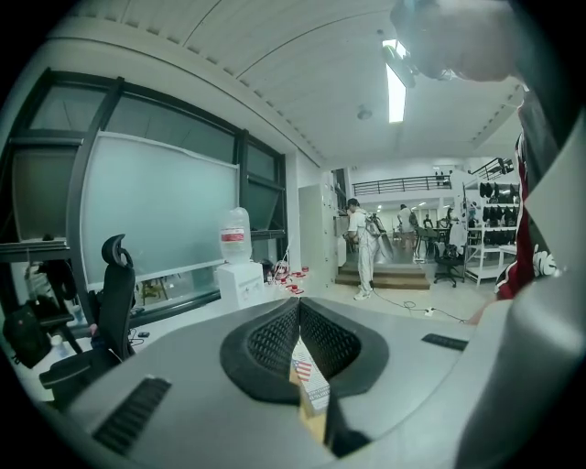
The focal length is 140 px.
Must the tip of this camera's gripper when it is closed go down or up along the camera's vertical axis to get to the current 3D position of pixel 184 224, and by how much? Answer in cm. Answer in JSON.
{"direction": "up", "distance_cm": 12.9}

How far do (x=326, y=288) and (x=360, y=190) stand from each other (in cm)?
667.7

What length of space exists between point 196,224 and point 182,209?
0.685 feet

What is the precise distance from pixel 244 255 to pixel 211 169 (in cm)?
109.3

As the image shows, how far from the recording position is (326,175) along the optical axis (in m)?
3.628

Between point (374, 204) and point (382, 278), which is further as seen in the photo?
point (374, 204)

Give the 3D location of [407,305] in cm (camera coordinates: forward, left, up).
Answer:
(151.1, -159.2, -103.4)

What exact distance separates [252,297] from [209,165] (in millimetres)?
1466

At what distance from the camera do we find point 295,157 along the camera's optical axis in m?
2.307

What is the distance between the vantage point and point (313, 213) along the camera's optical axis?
2.145 meters

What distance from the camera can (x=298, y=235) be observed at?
90.28 inches

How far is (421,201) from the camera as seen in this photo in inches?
220.47

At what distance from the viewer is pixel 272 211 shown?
7.956 ft

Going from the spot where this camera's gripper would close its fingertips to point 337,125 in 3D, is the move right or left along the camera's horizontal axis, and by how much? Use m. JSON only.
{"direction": "right", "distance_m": 0.693}

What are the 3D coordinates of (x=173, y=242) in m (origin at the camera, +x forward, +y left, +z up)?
(1.045, 1.132, -0.090)

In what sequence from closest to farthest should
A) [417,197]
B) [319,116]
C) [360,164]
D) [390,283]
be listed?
[319,116], [390,283], [360,164], [417,197]

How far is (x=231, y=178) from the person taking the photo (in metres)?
1.598

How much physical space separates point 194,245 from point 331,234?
6.680ft

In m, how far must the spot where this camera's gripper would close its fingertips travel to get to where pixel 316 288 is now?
2.214

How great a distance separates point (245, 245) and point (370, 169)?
8091 millimetres

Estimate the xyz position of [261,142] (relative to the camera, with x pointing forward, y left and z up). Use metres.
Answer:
(1.970, 0.546, 1.453)

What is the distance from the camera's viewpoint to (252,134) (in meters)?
1.745

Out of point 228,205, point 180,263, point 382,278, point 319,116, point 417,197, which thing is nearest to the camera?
point 180,263

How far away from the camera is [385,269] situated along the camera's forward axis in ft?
8.022

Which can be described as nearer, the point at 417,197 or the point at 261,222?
the point at 261,222

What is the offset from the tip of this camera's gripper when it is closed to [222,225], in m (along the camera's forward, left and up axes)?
(0.902, 0.574, 0.107)

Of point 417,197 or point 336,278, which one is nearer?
point 336,278
